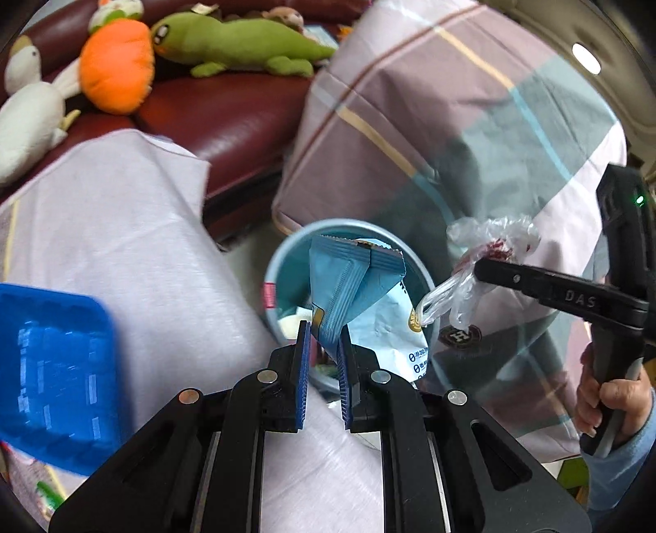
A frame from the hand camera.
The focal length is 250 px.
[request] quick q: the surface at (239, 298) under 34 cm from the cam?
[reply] Yes.
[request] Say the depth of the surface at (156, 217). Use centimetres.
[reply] Roughly 21.3 cm.
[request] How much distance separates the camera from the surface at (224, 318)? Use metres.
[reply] Maybe 0.186 m.
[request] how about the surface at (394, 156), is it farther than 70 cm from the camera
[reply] No.
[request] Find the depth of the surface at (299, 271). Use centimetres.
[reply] 36.8 cm.
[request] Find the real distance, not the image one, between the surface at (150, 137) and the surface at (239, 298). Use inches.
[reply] roughly 13.7 in
